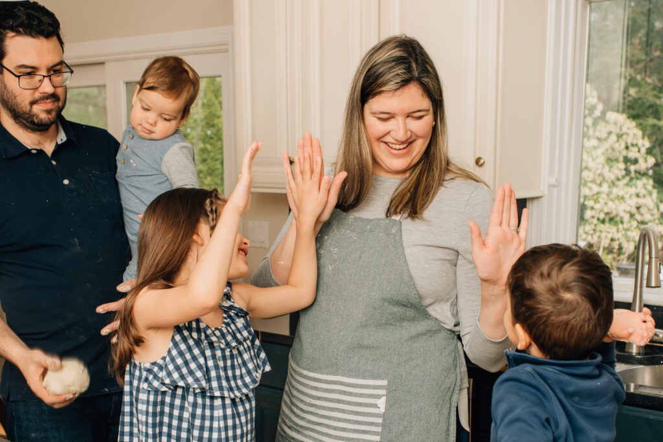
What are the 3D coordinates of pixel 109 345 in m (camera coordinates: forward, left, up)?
(1.62, 0.57, -0.32)

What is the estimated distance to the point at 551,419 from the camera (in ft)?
3.37

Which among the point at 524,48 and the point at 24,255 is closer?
the point at 24,255

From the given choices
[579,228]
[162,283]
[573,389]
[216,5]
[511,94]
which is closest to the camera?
[573,389]

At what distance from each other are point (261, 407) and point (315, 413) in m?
0.92

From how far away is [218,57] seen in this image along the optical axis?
9.40 ft

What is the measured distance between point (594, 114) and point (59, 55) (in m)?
1.79

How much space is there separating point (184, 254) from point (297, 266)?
24cm

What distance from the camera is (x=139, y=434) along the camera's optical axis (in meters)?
1.34

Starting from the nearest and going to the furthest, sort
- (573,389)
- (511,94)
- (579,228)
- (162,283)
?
(573,389) < (162,283) < (511,94) < (579,228)

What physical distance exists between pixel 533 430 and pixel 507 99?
1188mm

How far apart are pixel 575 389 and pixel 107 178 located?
1279 mm

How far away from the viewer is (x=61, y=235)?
1.56 metres

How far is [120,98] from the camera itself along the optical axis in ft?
10.5

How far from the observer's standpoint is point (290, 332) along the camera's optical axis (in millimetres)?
2713

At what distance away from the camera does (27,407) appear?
60.3 inches

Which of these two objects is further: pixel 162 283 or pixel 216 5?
pixel 216 5

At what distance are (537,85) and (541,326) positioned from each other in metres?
1.28

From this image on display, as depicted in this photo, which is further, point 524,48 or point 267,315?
point 524,48

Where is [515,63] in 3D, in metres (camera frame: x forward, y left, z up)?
(1.94, -0.57, 0.49)

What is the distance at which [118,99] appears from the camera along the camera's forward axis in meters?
3.20

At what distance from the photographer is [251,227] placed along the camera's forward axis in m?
2.83

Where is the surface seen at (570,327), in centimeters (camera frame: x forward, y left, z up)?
(105, -40, -18)
